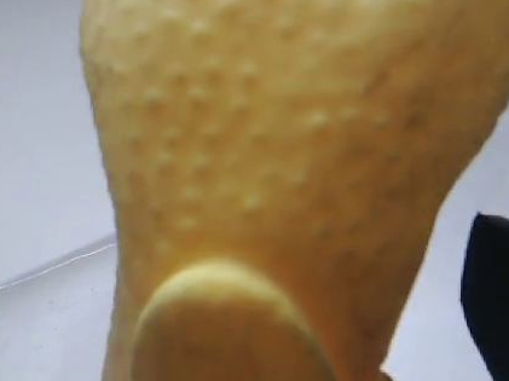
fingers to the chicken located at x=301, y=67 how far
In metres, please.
0.057 m
